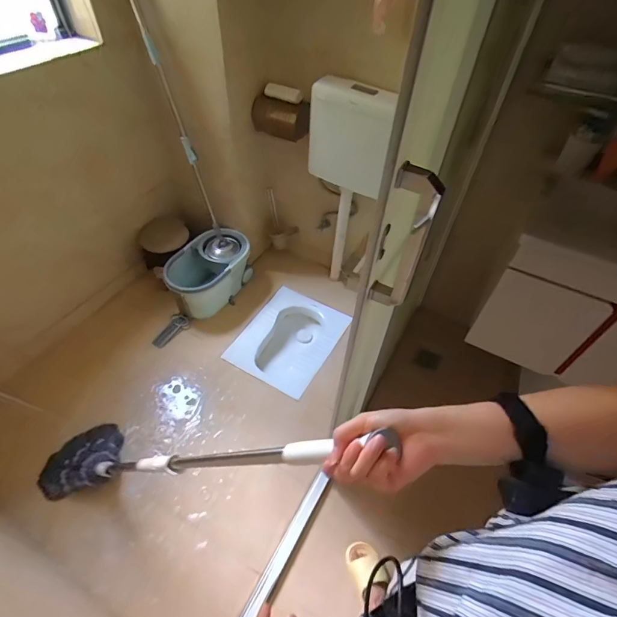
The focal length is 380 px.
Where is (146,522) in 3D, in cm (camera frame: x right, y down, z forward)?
(-52.6, 69.6, 122.1)

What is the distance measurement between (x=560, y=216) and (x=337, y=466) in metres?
1.16

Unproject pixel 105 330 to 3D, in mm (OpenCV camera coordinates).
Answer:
(-908, 98, 1683)

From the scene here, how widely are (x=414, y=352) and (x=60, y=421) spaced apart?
1518 millimetres

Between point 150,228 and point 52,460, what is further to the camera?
point 150,228

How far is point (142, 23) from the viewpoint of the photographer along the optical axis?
1342mm

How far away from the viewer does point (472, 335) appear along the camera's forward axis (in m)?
1.21

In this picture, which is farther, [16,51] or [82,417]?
[82,417]

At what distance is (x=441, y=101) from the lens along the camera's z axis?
875 mm

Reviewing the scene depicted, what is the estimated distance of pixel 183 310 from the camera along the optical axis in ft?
5.76

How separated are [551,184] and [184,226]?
1.48 m

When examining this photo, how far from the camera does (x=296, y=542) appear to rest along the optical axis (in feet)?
3.81

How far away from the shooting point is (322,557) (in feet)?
3.81

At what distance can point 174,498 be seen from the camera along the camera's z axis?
1.27 metres

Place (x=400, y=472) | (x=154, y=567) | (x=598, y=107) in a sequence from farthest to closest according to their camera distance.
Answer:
(x=154, y=567) → (x=598, y=107) → (x=400, y=472)

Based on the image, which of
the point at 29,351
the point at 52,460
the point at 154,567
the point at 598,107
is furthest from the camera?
the point at 29,351

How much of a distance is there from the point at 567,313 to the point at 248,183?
4.316ft

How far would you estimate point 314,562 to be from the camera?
1151 millimetres

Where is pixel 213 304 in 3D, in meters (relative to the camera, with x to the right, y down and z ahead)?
(-0.453, -0.019, 1.798)

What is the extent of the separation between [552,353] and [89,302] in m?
1.80

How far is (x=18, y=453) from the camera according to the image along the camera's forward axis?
142.3 cm

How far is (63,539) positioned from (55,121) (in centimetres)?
140.1

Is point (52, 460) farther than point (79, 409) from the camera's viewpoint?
No
